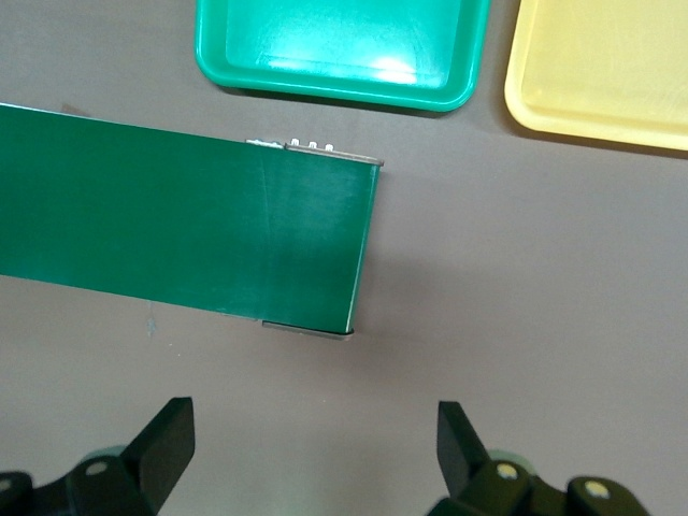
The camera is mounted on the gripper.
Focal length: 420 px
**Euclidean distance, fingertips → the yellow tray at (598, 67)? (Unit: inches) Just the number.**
15.6

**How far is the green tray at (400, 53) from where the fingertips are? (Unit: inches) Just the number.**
13.3

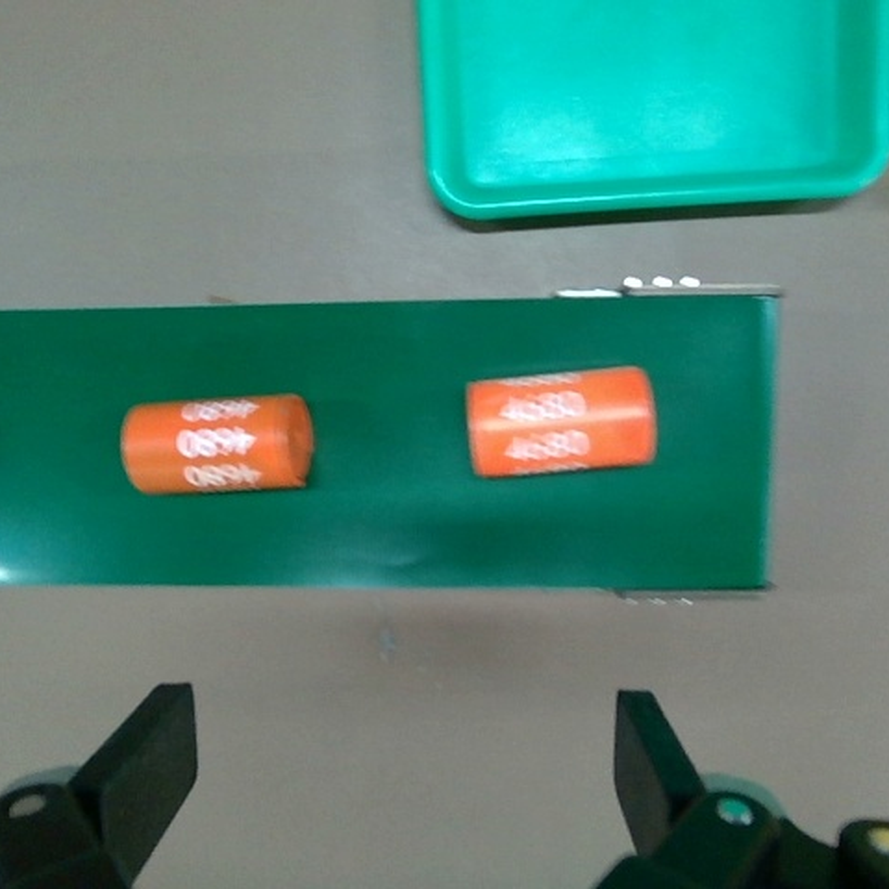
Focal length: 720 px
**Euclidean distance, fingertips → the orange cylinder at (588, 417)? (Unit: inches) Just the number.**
7.6

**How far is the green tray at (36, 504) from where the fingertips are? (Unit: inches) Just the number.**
11.9

